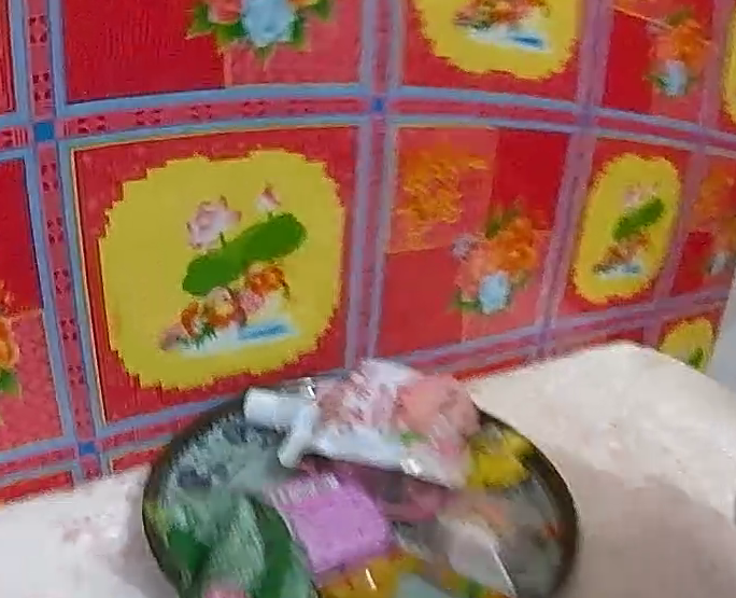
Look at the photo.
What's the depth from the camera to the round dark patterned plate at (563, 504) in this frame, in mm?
256
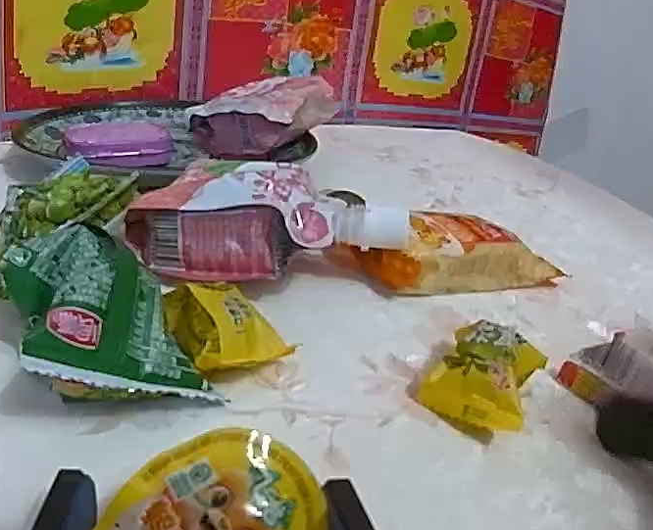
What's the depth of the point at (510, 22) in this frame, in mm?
566
